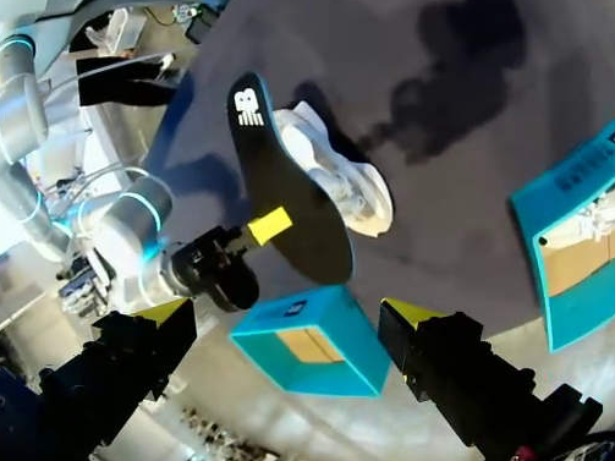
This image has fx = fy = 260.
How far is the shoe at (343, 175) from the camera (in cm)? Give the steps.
True size ≈ 25.6 cm
Edges: (290, 110), (387, 229)
Size in pixels = √((387 − 290)² + (229 − 110)²) = 154 px
Distance from the camera = focal length × true size / size in pixels = 260 × 25.6 / 154 = 43.2 cm
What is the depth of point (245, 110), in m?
0.28
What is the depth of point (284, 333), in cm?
78.5
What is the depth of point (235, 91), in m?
0.29
